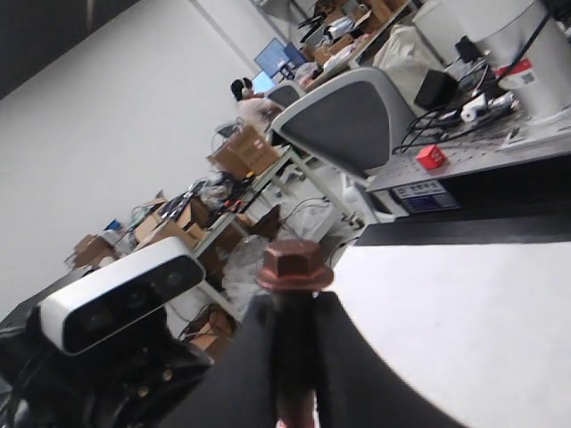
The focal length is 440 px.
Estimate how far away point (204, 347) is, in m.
2.261
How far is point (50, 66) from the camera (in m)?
3.448
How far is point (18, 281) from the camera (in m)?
3.308
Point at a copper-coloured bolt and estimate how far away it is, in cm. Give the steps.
Position in the image: (294, 267)
Opposite edges: (262, 265), (326, 265)
Size in pixels = 326 − 262 = 64 px
Actual size ≈ 1.5 cm
Distance from the camera = focal length × actual size ÷ size in pixels = 440 × 1.5 ÷ 64 = 10.3 cm
